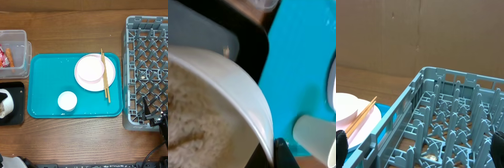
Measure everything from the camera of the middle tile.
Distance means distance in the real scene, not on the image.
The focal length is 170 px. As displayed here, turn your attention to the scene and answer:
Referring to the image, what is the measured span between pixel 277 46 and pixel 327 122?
0.16 metres

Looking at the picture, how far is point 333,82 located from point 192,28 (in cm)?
29.0

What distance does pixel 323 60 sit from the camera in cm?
32.6

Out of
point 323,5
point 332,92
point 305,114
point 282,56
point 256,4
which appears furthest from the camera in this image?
point 332,92

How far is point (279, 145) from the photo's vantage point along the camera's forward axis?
0.08m

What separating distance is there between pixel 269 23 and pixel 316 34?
114 millimetres

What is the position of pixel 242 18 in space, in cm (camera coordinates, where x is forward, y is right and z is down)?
(15.8, -0.8, -6.1)

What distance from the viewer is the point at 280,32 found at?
0.778 feet

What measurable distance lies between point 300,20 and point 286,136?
0.670 ft

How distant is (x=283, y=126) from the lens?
0.957 feet

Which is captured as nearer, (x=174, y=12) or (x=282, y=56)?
(x=174, y=12)

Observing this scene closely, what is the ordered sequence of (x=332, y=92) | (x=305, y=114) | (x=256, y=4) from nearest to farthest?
1. (x=256, y=4)
2. (x=305, y=114)
3. (x=332, y=92)

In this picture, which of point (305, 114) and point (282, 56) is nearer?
point (282, 56)

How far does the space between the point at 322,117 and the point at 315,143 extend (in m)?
0.14

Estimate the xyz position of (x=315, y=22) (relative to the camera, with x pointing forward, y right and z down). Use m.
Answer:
(0.281, 0.110, -0.108)

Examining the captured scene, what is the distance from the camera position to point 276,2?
0.682 feet

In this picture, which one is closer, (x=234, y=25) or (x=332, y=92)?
(x=234, y=25)

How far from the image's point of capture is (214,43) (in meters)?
0.18

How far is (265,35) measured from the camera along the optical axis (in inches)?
6.67

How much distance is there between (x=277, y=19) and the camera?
0.23 m

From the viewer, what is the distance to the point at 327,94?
0.36 metres

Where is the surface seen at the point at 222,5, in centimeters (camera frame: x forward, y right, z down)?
(14.4, -2.5, -6.6)

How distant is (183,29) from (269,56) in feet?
0.37
